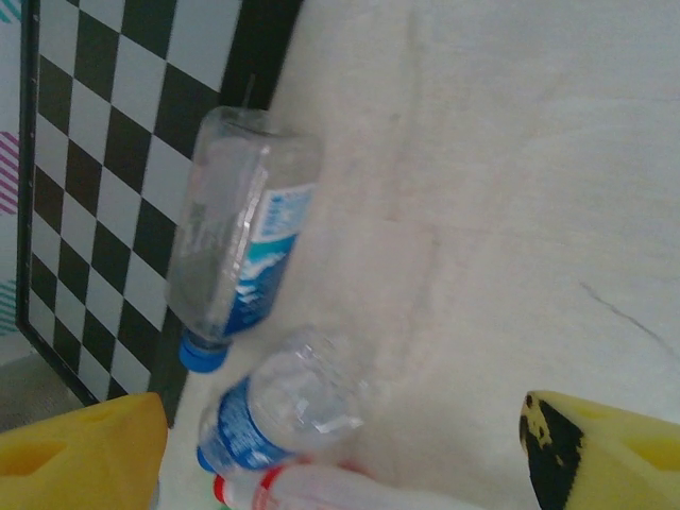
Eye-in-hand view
The span of the blue-capped bottle at (x=256, y=169) from edge to edge is 0.061 m.
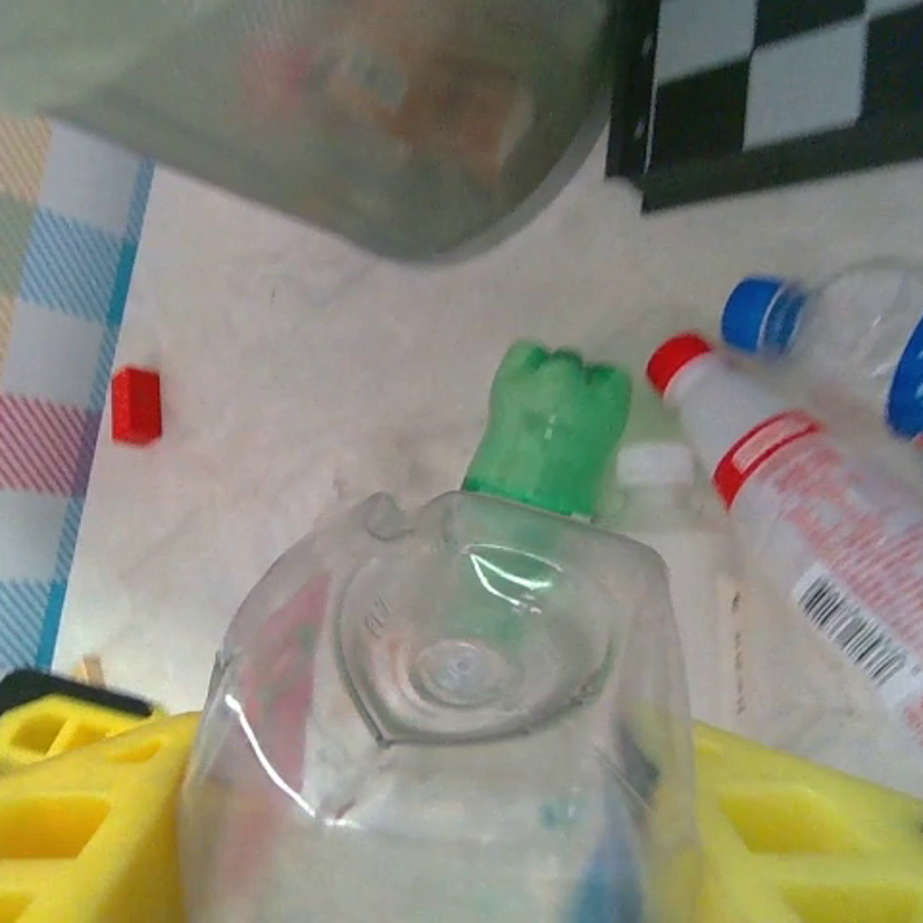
The span of the small red block from edge to edge is 0.038 m.
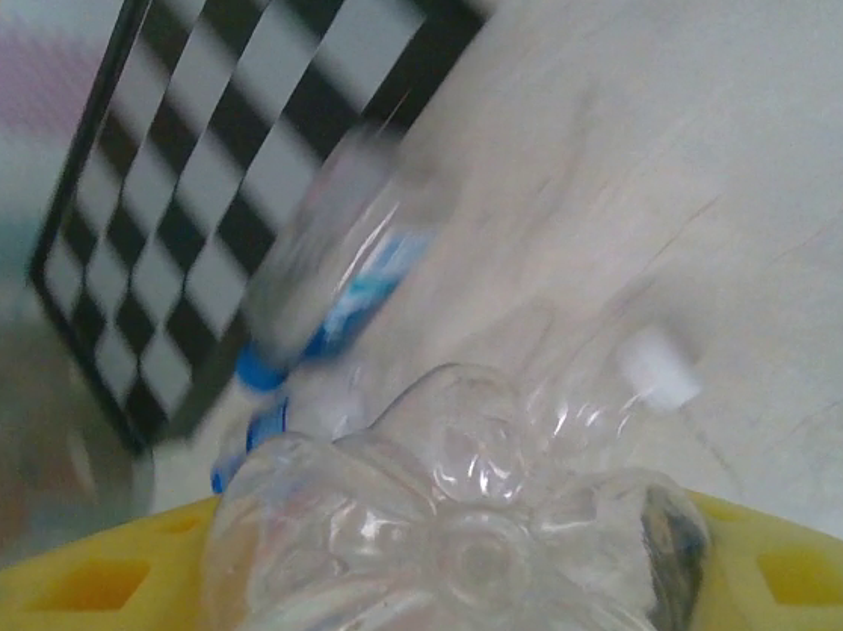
The span of the white cap from edge to edge is 0.023 m.
